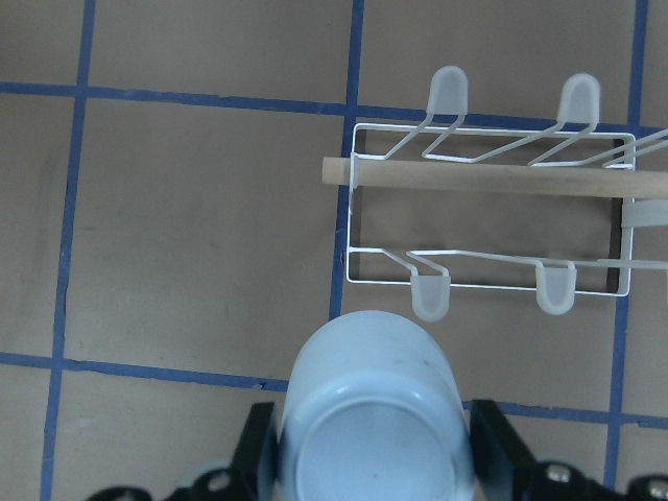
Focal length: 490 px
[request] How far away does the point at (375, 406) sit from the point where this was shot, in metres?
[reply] 0.13 metres
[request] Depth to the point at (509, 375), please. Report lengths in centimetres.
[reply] 40 centimetres
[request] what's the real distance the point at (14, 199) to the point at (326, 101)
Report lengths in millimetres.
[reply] 286 millimetres
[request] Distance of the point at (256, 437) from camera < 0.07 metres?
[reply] No
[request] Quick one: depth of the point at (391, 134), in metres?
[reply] 0.41 metres
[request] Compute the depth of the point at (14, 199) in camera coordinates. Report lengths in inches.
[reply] 17 inches
